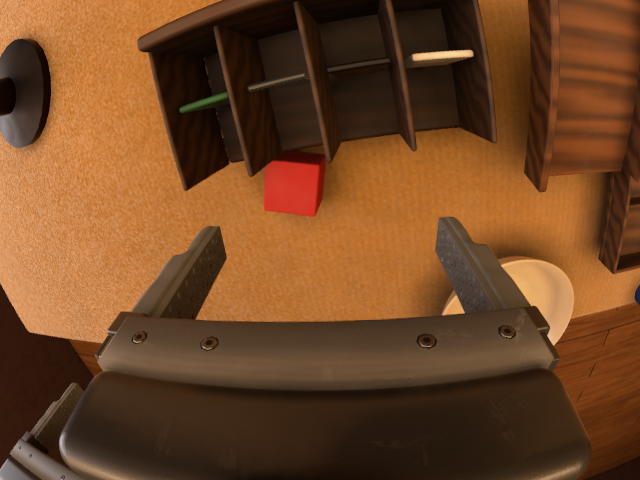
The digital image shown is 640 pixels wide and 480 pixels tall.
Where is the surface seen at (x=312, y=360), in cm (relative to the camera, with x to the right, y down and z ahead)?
(-0.2, 2.6, 6.6)

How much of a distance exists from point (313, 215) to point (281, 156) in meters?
0.06

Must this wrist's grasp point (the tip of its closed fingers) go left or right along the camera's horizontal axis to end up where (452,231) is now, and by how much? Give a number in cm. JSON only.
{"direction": "right", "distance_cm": 5.6}

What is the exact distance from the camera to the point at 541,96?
18.5cm

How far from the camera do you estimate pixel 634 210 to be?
0.26 m

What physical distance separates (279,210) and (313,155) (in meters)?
0.06

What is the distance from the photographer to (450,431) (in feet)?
0.15

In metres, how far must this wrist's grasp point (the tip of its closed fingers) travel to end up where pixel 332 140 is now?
0.09

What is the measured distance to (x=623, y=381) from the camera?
1.36 meters

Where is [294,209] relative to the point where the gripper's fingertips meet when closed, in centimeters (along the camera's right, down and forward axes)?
(-2.8, -2.7, 13.5)

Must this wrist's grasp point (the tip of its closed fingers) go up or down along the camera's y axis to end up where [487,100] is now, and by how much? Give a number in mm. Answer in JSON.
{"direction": "up", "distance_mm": 87}

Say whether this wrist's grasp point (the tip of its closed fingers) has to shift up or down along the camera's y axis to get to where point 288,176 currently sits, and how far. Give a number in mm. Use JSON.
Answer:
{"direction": "up", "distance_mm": 56}

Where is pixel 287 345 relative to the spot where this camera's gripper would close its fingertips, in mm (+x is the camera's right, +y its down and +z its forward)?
(-12, 25, -93)

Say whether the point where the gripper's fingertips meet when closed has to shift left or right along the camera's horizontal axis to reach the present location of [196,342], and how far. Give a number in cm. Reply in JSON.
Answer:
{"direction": "left", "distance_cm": 3.4}

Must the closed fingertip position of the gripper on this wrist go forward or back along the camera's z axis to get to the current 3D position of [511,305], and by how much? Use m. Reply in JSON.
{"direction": "back", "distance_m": 0.072}

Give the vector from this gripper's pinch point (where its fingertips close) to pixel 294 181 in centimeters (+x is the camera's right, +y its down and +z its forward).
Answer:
(-2.7, -5.1, 12.3)

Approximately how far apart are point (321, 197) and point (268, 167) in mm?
69

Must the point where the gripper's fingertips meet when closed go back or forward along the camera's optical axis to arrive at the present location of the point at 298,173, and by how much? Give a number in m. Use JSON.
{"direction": "forward", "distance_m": 0.119}

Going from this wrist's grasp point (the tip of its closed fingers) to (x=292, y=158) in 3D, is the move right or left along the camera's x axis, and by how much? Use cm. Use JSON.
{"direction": "left", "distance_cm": 3.0}

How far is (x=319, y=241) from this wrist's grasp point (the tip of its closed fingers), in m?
0.20
